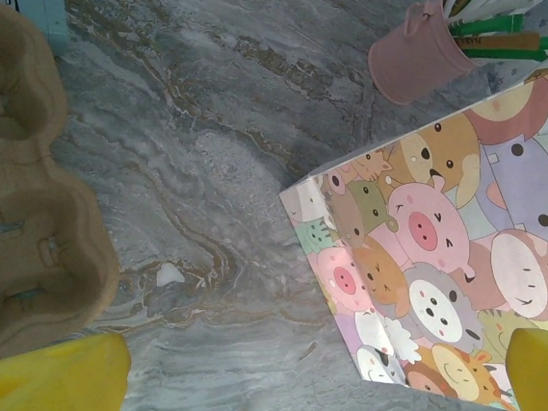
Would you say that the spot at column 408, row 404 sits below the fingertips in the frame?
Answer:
Yes.
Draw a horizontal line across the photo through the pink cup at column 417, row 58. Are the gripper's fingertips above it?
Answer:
No.
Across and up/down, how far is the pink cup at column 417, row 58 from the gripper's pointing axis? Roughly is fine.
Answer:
The sideways and vertical offset from the gripper's axis to the pink cup at column 417, row 58 is 12 cm right and 4 cm up.
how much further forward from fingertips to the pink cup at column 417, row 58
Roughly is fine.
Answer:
It's 40 cm.
